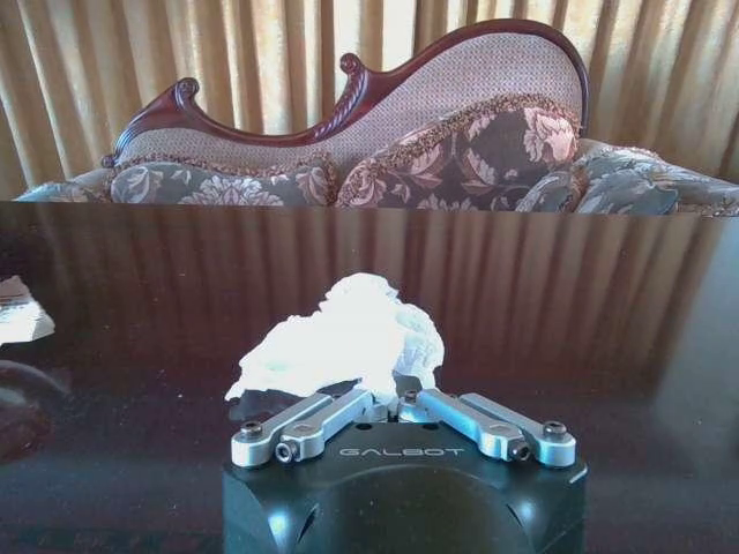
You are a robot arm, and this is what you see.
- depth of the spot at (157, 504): 161 mm
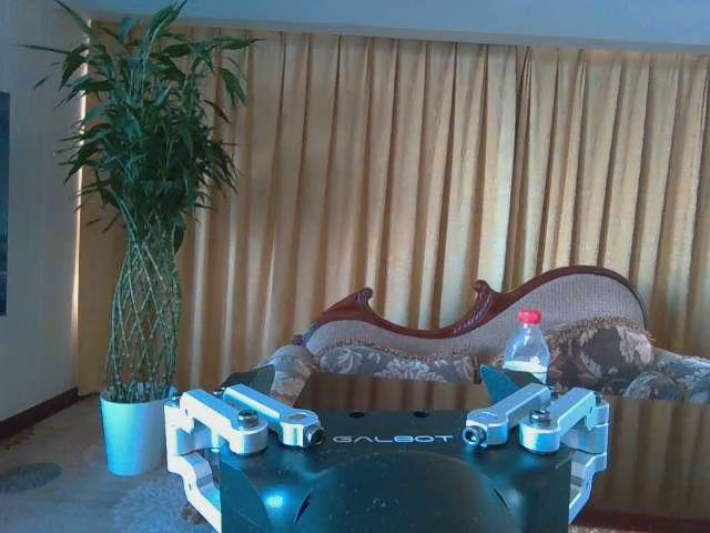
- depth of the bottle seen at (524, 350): 659 mm
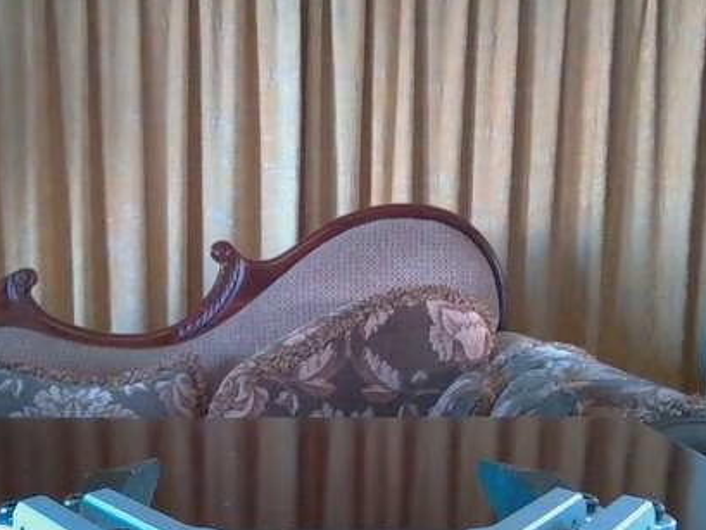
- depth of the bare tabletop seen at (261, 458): 607 mm
